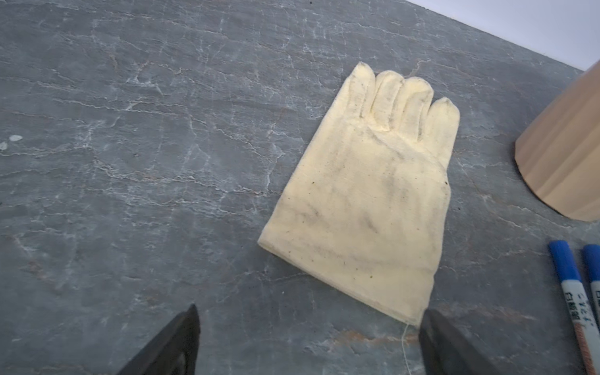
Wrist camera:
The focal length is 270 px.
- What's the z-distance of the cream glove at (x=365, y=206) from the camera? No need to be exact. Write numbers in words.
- Twenty-three centimetres
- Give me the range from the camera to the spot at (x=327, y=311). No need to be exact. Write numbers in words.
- Twenty centimetres
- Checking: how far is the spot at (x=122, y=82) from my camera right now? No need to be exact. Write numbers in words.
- Twenty-four centimetres
